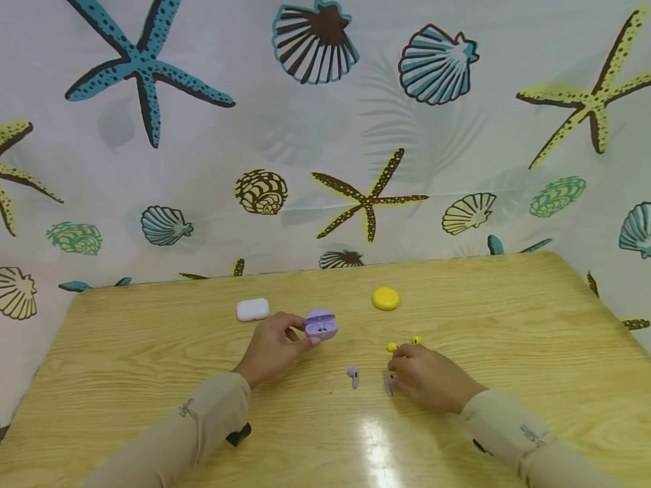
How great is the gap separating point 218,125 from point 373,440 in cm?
51.0

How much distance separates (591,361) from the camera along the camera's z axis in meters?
0.567

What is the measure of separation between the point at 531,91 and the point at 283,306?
20.51 inches

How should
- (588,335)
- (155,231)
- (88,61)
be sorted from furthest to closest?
(588,335) > (155,231) > (88,61)

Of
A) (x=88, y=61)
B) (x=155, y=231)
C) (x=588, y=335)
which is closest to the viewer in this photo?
(x=88, y=61)

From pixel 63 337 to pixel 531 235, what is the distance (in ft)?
2.978

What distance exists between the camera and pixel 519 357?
56.6 cm

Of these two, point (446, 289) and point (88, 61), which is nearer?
point (88, 61)

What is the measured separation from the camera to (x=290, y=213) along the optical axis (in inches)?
22.67

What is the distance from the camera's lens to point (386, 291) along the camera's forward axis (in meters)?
0.634

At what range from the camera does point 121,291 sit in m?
0.659

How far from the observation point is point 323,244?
2.117 ft

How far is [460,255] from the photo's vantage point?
72.3cm

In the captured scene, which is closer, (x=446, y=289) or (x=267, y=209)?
(x=267, y=209)

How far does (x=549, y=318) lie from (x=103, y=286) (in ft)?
2.771

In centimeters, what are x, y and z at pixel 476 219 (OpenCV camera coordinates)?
(27.3, -4.9, 64.2)

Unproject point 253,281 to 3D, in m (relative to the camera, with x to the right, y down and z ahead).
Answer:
(-0.148, 0.085, 0.686)

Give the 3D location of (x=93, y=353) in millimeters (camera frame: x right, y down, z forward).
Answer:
(-400, 211, 560)

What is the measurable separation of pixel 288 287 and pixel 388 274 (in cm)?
20.3

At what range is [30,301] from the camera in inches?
20.93

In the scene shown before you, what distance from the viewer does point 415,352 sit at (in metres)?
0.478

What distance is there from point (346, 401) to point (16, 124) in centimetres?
61.7

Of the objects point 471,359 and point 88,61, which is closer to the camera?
point 88,61
